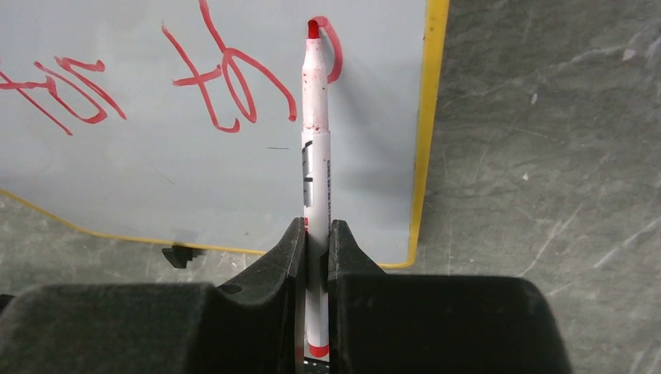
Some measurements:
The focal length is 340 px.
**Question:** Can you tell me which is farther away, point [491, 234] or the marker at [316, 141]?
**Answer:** point [491, 234]

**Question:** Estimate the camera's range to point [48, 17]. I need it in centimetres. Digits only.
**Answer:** 11.7

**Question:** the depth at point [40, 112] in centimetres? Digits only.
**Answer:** 17.3

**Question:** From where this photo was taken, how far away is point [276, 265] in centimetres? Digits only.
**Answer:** 9.6

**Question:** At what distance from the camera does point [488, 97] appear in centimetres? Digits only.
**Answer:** 29.4

